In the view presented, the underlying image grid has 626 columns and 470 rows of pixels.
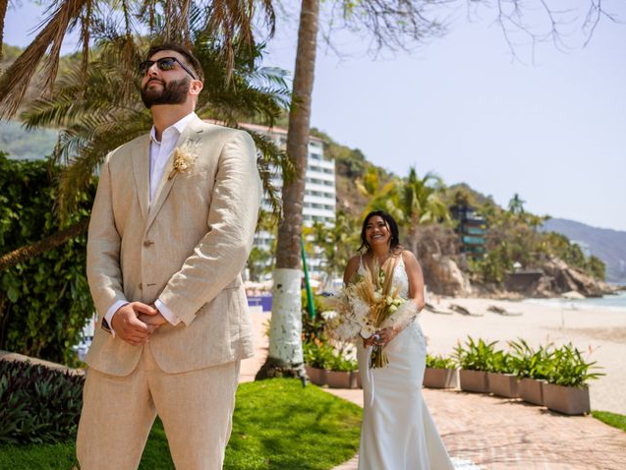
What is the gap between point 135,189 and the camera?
2533 mm

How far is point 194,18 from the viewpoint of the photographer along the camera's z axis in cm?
684

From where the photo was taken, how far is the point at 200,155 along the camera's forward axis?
2.52 meters

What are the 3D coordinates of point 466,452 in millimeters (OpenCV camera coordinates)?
(1682, 2389, 6290)

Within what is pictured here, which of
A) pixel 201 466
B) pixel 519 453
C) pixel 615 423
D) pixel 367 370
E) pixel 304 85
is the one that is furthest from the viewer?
pixel 304 85

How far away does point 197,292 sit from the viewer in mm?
2238

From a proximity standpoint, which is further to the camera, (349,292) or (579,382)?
(579,382)

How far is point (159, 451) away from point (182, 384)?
11.1 ft

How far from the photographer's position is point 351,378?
10985 millimetres

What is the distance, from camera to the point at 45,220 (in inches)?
308

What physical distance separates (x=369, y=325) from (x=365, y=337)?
11 centimetres

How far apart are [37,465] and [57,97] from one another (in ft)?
18.4

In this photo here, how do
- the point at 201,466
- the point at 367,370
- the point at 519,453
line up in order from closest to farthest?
the point at 201,466, the point at 367,370, the point at 519,453

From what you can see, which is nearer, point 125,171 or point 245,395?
point 125,171

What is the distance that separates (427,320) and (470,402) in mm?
28029

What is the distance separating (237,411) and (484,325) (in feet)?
104

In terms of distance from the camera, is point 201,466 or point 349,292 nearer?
point 201,466

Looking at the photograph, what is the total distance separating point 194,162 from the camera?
249cm

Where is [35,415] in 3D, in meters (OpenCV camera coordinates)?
(-2.34, 1.53, 4.85)

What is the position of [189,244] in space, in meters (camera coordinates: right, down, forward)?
(-0.52, 0.04, 2.42)

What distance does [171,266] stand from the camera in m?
2.38

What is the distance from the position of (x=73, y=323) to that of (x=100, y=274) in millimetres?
6415

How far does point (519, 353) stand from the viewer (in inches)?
392
